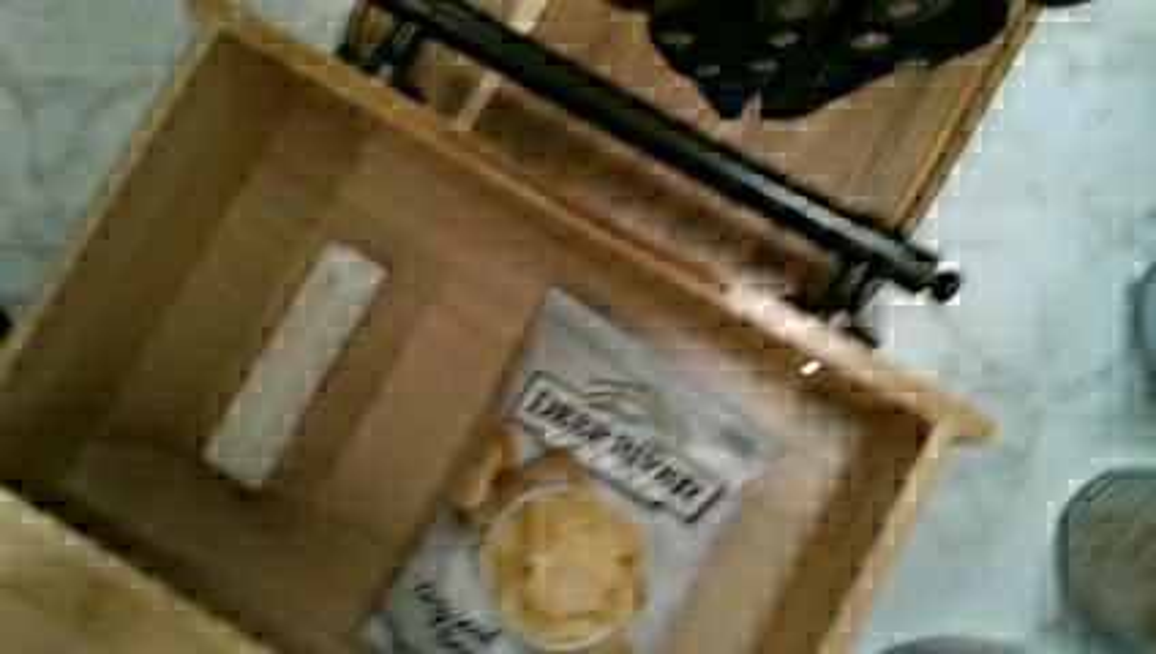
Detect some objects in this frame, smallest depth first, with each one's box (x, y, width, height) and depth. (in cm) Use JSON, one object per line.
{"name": "chip bag", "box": [363, 292, 419, 362], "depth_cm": 37.3}
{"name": "white rectangular block", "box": [204, 243, 183, 245], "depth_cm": 38.6}
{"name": "round metal container", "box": [1055, 469, 101, 182], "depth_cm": 39.6}
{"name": "wooden drawer", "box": [0, 0, 992, 654], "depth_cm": 43.0}

